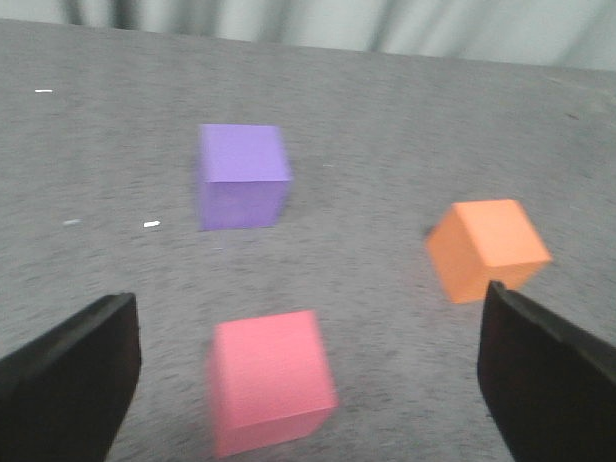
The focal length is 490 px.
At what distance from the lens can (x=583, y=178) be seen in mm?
553

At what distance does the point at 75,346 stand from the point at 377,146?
1.489 feet

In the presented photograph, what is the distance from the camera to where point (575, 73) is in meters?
0.697

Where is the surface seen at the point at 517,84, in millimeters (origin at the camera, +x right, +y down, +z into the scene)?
(276, -193, 644)

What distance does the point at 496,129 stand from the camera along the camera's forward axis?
0.572 metres

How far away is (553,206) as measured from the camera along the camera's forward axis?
1.678 feet

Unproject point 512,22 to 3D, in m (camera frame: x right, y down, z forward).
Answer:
(0.269, -0.275, 0.640)

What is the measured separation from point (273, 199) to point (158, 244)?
9.4cm

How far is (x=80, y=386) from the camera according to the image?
78mm

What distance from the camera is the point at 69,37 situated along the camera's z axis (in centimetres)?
49.4

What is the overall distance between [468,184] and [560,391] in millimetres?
449

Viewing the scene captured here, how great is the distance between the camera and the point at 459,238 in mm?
396

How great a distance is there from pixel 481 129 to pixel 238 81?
28.2 centimetres

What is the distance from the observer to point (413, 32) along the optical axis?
61.7 cm

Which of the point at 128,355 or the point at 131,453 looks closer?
the point at 128,355

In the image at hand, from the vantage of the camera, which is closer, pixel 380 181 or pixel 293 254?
pixel 293 254

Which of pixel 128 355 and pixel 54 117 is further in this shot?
pixel 54 117

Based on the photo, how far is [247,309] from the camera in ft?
1.185

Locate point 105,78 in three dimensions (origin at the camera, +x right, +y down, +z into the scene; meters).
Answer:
(-0.195, -0.147, 0.470)

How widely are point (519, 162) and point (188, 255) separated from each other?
1.242 ft

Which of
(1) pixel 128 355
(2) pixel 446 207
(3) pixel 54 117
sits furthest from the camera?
(2) pixel 446 207

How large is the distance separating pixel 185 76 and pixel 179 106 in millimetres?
47

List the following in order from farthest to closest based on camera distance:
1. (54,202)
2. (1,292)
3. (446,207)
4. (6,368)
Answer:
(446,207) > (54,202) > (1,292) > (6,368)
